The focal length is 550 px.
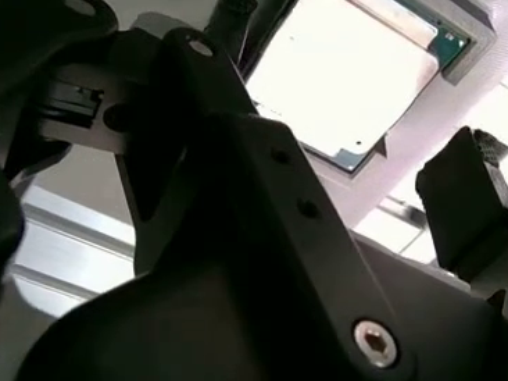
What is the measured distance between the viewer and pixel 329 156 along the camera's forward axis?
0.551 ft

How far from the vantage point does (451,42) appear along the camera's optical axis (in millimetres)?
142

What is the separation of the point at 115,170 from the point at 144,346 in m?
0.141

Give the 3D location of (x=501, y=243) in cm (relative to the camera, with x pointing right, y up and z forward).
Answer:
(5.5, -1.2, 11.7)

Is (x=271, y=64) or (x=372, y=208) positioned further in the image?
(x=372, y=208)

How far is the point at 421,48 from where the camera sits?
143 mm

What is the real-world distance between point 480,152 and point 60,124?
0.329ft

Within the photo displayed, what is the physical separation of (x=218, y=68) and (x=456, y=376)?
73 mm

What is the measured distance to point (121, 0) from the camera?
0.157m

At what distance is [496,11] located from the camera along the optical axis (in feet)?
0.473

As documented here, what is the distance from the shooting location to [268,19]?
15.6 cm

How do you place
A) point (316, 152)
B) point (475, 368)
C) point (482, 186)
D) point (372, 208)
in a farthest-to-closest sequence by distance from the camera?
1. point (372, 208)
2. point (316, 152)
3. point (482, 186)
4. point (475, 368)

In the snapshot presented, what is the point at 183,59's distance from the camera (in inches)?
4.39

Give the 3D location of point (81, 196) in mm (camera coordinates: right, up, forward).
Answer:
(-63, -2, 209)

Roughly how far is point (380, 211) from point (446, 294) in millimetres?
117

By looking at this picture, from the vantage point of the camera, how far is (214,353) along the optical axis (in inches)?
2.65

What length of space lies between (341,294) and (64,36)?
0.065m

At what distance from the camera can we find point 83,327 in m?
0.065

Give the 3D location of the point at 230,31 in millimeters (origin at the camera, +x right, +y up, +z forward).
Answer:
(-6, 40, 140)

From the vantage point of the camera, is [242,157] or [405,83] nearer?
[242,157]

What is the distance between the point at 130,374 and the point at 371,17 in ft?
0.363

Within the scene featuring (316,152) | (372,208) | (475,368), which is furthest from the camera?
(372,208)

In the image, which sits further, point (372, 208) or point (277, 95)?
point (372, 208)
